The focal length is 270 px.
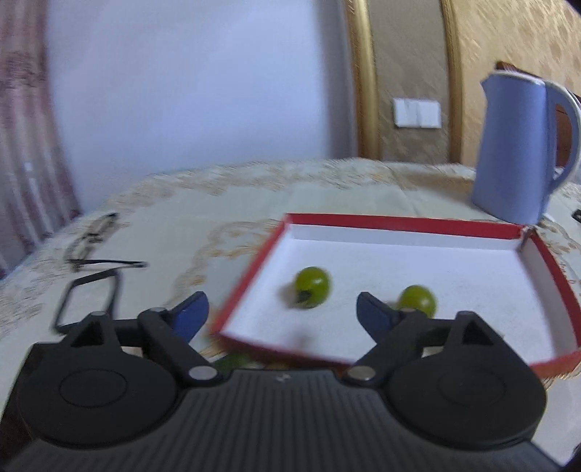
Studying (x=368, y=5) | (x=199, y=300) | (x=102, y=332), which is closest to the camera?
(x=102, y=332)

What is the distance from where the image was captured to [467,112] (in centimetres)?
75.6

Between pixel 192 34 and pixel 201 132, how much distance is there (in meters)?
0.37

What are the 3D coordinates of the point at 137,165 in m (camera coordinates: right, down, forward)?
(-0.578, -0.257, 0.939)

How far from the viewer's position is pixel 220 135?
35.37 inches

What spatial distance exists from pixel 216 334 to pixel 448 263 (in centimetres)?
24.4

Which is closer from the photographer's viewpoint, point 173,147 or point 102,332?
point 102,332

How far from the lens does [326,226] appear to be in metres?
0.32

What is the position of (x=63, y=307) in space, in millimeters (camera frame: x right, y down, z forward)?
(-280, 98, 249)

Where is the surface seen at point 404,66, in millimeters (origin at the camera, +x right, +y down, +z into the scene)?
(388, -526, 690)

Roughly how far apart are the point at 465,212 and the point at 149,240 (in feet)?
1.63

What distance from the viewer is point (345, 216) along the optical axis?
313 mm

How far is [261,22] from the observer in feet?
2.33

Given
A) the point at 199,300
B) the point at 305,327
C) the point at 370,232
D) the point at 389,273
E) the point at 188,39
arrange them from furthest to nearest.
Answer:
the point at 188,39 → the point at 370,232 → the point at 389,273 → the point at 305,327 → the point at 199,300

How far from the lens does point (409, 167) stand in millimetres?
557

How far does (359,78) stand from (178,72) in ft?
2.01

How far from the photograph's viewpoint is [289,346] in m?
0.20

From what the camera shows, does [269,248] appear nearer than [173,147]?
Yes

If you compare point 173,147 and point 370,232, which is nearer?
point 370,232

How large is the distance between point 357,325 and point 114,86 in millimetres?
1110

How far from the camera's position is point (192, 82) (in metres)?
0.81

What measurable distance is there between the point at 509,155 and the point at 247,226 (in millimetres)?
414

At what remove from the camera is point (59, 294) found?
0.28m
